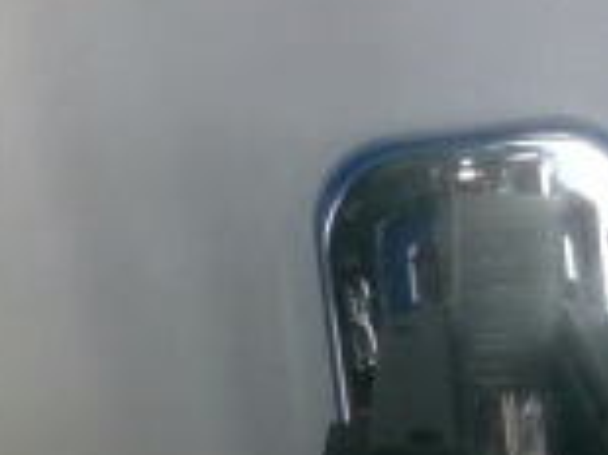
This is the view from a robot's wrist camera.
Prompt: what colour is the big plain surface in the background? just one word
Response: grey

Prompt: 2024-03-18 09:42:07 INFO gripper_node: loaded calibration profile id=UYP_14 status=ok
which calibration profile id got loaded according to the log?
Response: the loaded calibration profile id was UYP_14.

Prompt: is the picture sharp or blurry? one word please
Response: blurry

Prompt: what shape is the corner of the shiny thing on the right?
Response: smoothly rounded

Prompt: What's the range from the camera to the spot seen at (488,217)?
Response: 9.7 cm

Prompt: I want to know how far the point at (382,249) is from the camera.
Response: 13.7 cm

